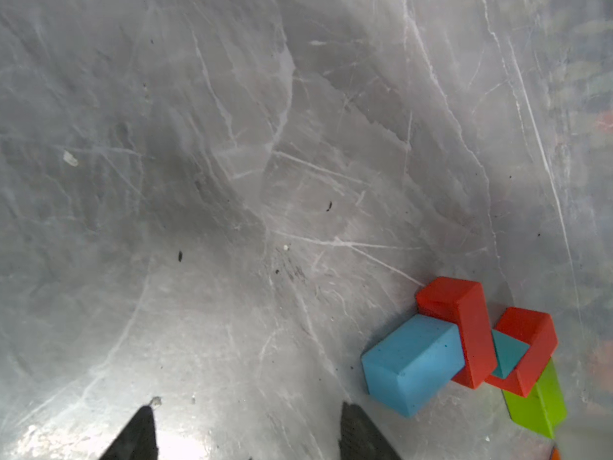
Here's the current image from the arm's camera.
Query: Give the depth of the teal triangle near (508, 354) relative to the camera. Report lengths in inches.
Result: 9.9 in
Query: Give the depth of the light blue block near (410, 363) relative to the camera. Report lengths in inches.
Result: 7.7 in
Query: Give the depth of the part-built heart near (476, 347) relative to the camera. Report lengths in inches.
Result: 9.0 in
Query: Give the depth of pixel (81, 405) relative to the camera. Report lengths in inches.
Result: 4.8 in
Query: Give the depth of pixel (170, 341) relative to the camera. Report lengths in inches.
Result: 5.6 in
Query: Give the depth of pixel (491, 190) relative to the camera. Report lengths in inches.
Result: 11.6 in
